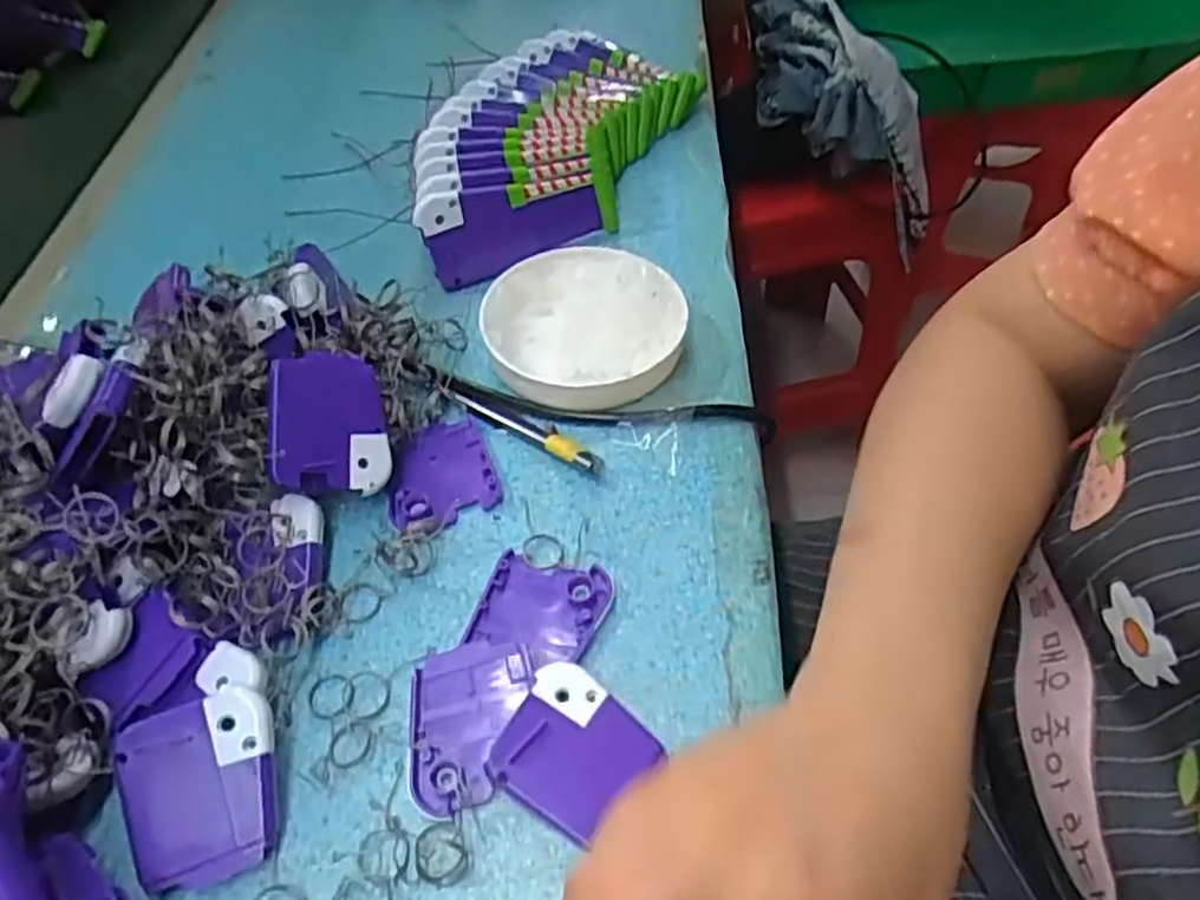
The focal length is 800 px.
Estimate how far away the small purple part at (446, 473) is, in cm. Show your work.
Edge pixels: (389, 514), (499, 477)
Physical span ~ 5.6 cm
Apparent span = sqrt((499 - 389)**2 + (514 - 477)**2) = 116 px
Depth = focal length * physical span / apparent span = 800 * 5.6 / 116 = 38.6 cm
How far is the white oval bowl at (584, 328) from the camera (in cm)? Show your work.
Edge pixels: (478, 327), (688, 327)
Physical span ~ 11.2 cm
Apparent span = 688 - 478 = 210 px
Depth = focal length * physical span / apparent span = 800 * 11.2 / 210 = 42.7 cm
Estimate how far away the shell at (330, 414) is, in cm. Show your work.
Edge pixels: (327, 351), (327, 492)
Physical span ~ 6.4 cm
Apparent span = 492 - 351 = 141 px
Depth = focal length * physical span / apparent span = 800 * 6.4 / 141 = 36.3 cm
